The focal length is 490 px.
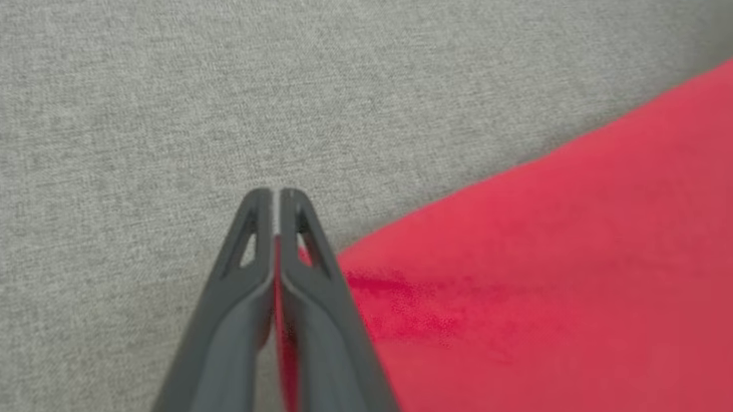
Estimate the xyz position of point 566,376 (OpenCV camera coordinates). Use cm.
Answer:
(5.8, 5.0, 16.2)

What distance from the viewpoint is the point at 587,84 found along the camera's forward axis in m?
0.223

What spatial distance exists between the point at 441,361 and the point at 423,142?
0.074 meters

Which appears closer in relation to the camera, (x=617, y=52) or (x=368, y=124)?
(x=368, y=124)

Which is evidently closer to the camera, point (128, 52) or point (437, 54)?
point (128, 52)

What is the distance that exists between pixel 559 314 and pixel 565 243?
24 millimetres

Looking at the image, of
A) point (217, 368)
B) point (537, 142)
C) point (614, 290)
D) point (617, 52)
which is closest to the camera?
point (217, 368)

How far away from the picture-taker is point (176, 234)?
139 mm

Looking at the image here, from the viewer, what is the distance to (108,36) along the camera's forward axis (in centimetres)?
15.7

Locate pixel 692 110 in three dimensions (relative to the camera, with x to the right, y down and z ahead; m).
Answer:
(0.131, -0.040, 0.226)

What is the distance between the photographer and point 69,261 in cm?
12.6

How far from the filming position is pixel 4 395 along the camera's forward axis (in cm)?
10.9

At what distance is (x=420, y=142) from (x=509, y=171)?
0.033 metres

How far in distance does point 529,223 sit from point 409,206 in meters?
0.039

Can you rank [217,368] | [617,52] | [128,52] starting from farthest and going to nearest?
[617,52] > [128,52] > [217,368]

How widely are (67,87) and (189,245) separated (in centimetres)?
6.8

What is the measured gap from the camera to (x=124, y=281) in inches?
5.09

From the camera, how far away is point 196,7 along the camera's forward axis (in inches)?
6.88

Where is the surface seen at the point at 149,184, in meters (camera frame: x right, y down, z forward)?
(-0.066, -0.006, 0.142)

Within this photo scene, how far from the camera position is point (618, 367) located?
0.555ft

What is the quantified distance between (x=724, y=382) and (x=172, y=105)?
19.9 centimetres

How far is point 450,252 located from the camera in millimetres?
160
